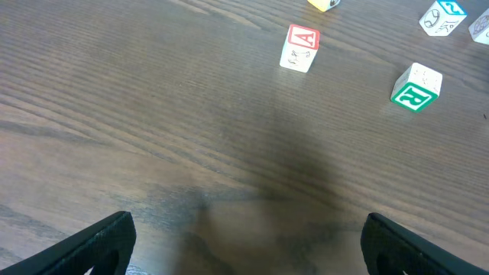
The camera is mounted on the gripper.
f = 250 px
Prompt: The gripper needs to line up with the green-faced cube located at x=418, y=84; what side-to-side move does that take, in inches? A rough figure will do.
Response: Right: 6 in.

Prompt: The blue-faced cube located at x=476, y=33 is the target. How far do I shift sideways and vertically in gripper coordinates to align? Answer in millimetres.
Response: Right: 302 mm, then up: 54 mm.

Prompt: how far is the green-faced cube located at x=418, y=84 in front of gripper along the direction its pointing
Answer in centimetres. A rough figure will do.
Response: 15 cm.

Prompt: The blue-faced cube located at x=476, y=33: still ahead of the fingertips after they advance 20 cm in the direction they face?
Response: Yes.

